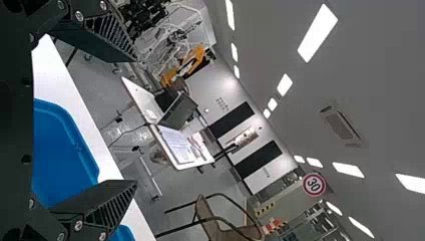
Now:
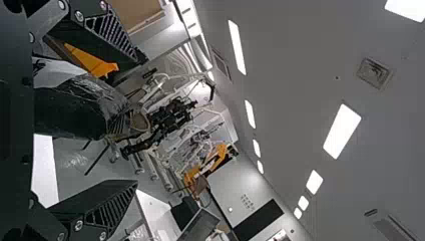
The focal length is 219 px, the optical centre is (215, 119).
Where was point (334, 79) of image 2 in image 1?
out of view
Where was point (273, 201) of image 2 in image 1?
[246, 103]
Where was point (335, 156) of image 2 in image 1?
[307, 59]
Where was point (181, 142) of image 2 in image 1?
[157, 43]
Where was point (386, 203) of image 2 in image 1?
[339, 101]
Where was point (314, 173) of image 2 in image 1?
[285, 76]
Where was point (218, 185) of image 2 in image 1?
[195, 88]
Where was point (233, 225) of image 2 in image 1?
[209, 123]
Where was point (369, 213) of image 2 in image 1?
[324, 110]
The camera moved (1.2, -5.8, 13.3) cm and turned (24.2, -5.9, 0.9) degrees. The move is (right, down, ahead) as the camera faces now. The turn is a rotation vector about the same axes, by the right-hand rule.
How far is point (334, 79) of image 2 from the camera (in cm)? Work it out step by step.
Same point in image 1: out of view, so can't triangulate
Estimated depth ≈ 249.3 cm
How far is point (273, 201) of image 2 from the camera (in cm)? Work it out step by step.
Same point in image 1: (246, 103)
Lens distortion: small
Without the rotation = (246, 103) rotated by (-24.2, 5.9, -0.9) degrees = (273, 199)
Disparity in y = 199 − 201 = -2 px, too small to triangulate
Estimated depth ≈ 774.9 cm
